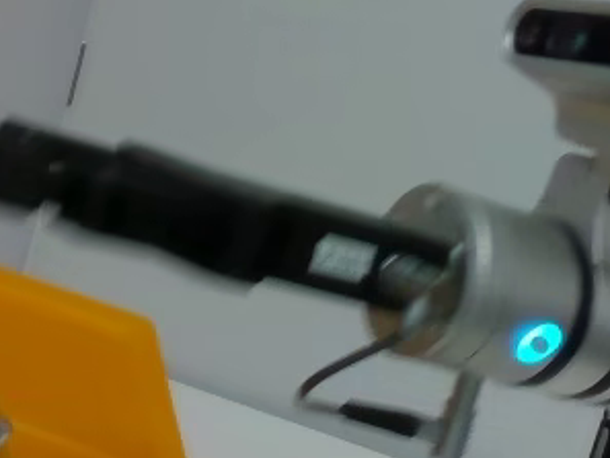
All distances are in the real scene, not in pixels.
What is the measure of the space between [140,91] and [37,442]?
1.219 ft

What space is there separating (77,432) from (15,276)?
7.2 centimetres

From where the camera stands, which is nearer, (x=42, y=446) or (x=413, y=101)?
(x=42, y=446)

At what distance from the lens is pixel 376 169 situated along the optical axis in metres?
0.821

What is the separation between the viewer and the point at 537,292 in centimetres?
45.0

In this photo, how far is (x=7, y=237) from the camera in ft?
2.771

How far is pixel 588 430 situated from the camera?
2.675ft

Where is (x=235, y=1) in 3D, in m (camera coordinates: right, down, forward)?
(-0.046, -0.152, 0.828)

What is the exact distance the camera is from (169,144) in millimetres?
853

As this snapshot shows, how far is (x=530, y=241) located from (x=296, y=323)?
0.400m

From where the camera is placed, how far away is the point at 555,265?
18.07 inches

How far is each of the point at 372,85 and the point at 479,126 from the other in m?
0.074

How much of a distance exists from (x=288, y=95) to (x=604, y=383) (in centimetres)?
39.9

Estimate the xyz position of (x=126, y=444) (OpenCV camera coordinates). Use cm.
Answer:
(-7.5, 9.1, 52.8)

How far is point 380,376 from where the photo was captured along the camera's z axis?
83.4 centimetres

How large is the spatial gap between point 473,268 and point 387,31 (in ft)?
1.307

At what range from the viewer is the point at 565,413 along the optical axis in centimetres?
81.6

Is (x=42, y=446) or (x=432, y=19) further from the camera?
(x=432, y=19)

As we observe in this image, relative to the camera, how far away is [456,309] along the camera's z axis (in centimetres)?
43.7

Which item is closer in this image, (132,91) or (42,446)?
(42,446)

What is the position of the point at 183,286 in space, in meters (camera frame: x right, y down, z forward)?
(-0.084, 0.040, 0.860)
